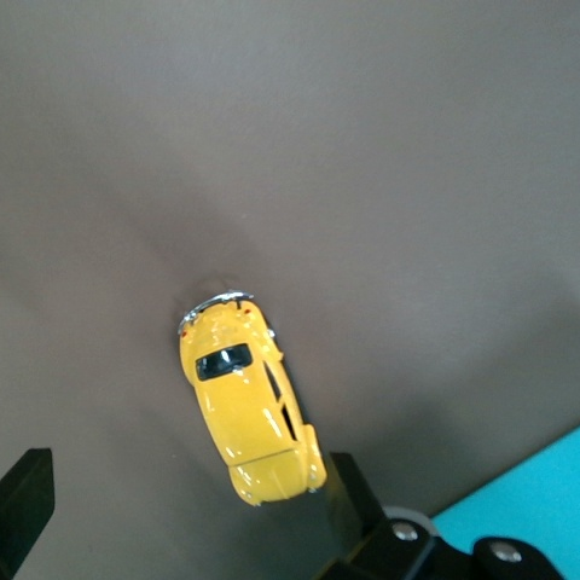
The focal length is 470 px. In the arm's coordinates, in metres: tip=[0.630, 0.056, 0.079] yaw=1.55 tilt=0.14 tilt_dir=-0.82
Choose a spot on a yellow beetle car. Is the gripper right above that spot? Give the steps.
Yellow beetle car: at (245, 402)
Where the gripper would land: (212, 397)
Gap right in the picture ≈ 0.016 m
Gap up in the picture ≈ -0.002 m
Picture right, in the arm's axes = (cos(yaw), sin(yaw)) = (cos(1.55), sin(1.55)) = (0.021, 1.000)
Picture up, in the arm's axes = (-sin(yaw), cos(yaw)) = (-1.000, 0.021)
Move = gap right × picture right + gap up × picture up = 0.016 × (0.021, 1.000) + (-0.002) × (-1.000, 0.021) = (0.002, 0.016) m
New position = tip + move = (0.630, 0.056) + (0.002, 0.016) = (0.632, 0.072) m
Distance to move = √(0.002² + 0.016²) = 0.016 m
Lined up (within 0.02 m)? 0.016 < 0.02, so yes
